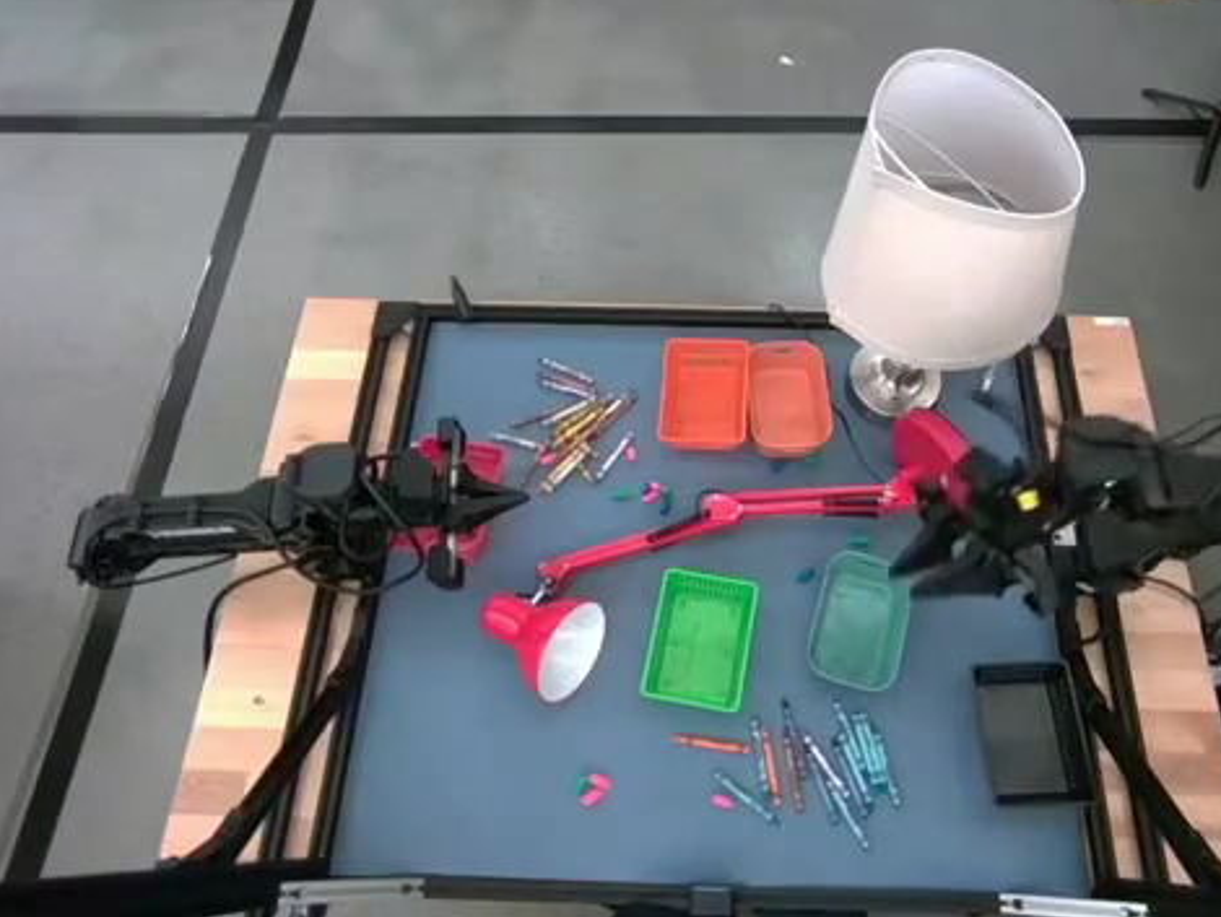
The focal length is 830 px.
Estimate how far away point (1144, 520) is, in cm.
72.1
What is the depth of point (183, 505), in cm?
86.9
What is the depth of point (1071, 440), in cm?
68.1
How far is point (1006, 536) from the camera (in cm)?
72.0
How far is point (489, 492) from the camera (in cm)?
88.7
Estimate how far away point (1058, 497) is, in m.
0.730
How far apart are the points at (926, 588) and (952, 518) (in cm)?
8.2
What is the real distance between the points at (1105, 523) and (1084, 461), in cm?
29.9
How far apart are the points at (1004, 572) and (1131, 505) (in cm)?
12.5
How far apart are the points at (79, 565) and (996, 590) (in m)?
0.936
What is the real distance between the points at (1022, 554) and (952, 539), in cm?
10.1
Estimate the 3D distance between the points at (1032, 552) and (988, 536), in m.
0.055
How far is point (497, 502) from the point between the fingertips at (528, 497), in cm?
3.4
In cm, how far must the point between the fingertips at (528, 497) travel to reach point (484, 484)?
4.9
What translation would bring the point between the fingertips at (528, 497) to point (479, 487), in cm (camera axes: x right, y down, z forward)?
-5.0, -1.2, -1.2
